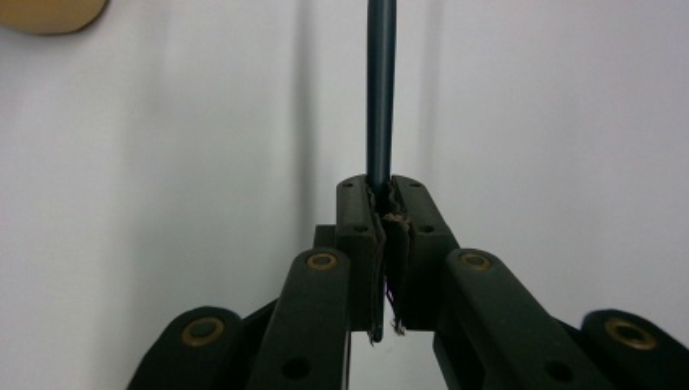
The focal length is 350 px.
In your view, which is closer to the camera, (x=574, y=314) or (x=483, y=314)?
(x=483, y=314)

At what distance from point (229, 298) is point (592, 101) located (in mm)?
198

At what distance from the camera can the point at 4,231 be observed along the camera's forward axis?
0.164 m

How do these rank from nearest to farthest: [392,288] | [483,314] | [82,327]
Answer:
[483,314]
[392,288]
[82,327]

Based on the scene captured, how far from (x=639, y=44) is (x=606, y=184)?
0.075m

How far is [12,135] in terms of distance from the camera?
6.65 inches

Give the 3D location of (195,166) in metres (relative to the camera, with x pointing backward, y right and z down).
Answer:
(-0.167, -0.071, -0.014)

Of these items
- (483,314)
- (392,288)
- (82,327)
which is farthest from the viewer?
(82,327)

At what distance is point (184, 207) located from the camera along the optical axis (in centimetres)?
16.5

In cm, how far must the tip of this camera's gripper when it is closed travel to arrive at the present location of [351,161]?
6.0

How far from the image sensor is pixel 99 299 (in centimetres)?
16.0

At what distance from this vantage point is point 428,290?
8.1 centimetres

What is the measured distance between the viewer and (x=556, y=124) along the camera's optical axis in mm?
171

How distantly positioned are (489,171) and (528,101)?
0.041 m

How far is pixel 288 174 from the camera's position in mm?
167

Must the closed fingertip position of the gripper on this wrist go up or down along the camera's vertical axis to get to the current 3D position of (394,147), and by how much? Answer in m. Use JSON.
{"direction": "up", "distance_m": 0.031}

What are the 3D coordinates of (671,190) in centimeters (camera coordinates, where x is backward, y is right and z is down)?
(-16.8, 15.7, -0.2)

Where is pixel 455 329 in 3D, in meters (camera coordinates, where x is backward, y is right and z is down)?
(-0.072, 0.023, 0.028)

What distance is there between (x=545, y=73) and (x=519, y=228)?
0.078 metres

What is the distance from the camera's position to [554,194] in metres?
0.167

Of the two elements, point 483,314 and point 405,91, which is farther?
point 405,91

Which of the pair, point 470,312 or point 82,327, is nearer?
point 470,312

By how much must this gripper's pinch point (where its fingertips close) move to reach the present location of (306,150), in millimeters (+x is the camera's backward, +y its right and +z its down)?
(-55, -28, -29)

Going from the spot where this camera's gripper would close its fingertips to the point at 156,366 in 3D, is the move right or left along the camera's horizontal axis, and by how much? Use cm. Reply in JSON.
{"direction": "left", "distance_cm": 3.7}

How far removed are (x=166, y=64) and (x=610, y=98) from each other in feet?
0.721

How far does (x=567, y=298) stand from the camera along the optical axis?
6.36 inches

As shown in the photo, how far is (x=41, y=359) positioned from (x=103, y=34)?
0.156 metres
